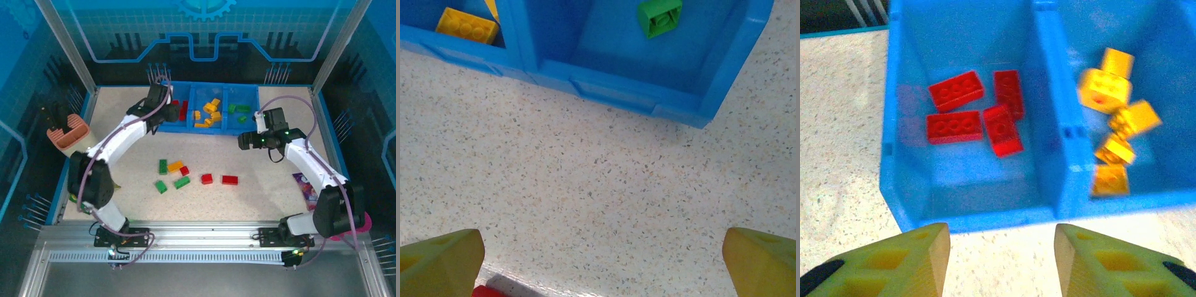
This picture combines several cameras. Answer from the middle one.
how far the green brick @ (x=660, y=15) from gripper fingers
21.1 centimeters
